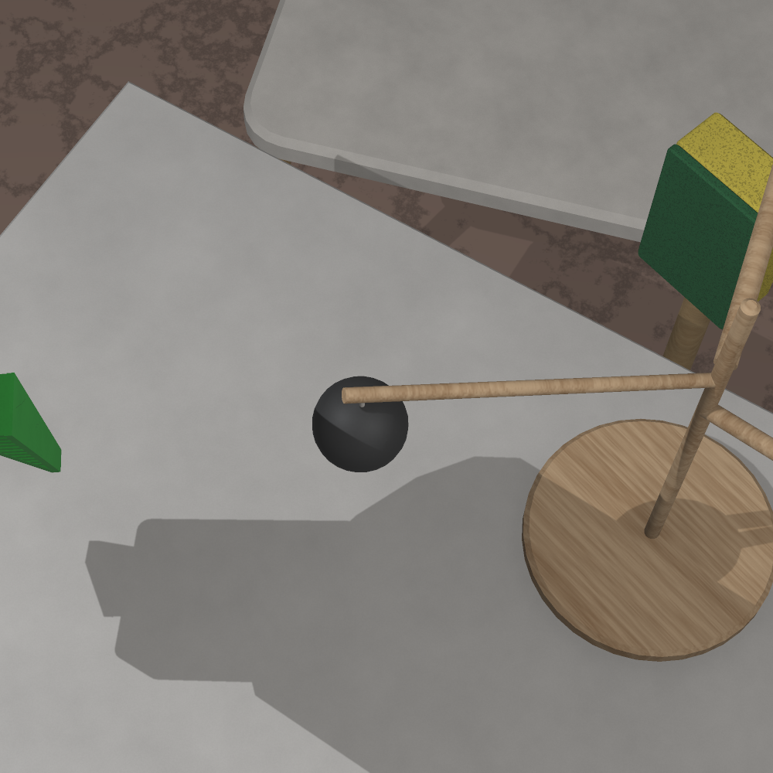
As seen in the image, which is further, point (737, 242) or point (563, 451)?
point (563, 451)

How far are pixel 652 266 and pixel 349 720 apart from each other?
0.301 meters

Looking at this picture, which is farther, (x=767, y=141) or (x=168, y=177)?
(x=767, y=141)

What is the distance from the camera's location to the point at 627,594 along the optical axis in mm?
928

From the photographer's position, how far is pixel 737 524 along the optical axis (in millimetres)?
949

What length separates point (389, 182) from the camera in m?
1.399

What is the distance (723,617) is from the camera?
923 mm

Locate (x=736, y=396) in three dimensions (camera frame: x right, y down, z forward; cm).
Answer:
(20.5, 0.6, 100.1)

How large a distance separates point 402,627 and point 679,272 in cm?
24.6

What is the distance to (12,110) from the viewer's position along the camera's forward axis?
6.414 feet

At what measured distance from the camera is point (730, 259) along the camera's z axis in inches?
34.94

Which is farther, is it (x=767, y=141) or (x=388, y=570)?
(x=767, y=141)

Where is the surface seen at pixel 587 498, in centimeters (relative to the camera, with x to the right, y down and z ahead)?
(11.2, 6.3, 95.3)

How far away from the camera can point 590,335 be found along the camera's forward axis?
3.339 ft

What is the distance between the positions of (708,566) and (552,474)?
10.0 centimetres

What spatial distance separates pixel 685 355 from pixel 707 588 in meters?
0.624

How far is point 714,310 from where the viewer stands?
0.931 m
